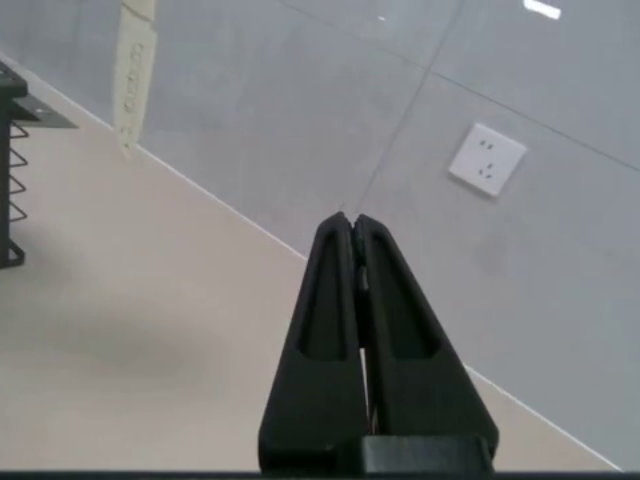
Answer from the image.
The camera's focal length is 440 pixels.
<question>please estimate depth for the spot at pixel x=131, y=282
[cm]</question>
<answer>54.6 cm</answer>
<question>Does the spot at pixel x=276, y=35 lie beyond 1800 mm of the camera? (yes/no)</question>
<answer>no</answer>
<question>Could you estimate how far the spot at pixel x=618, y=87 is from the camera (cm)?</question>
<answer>55.4 cm</answer>
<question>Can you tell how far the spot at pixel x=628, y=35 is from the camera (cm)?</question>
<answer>53.4 cm</answer>
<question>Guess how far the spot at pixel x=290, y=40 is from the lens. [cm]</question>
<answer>75.2 cm</answer>
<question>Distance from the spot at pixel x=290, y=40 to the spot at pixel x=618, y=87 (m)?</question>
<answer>0.500 m</answer>
